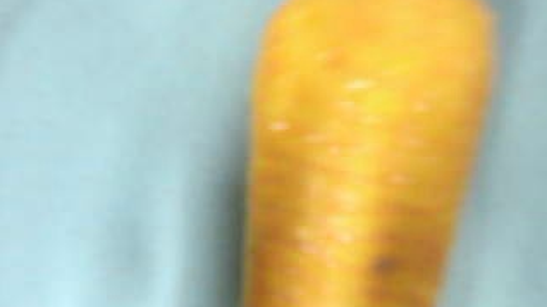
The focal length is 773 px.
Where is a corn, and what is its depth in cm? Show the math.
Position in the image: (351, 298)
Edge pixels: (244, 284), (437, 295)
Size in pixels = √((437 - 244)² + (295 - 284)²) = 193 px
Real size ≈ 3.1 cm
Distance = focal length · real size / size in pixels = 773 · 3.1 / 193 = 12.4 cm
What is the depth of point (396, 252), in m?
0.118
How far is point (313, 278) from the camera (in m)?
0.118
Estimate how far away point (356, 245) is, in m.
0.117
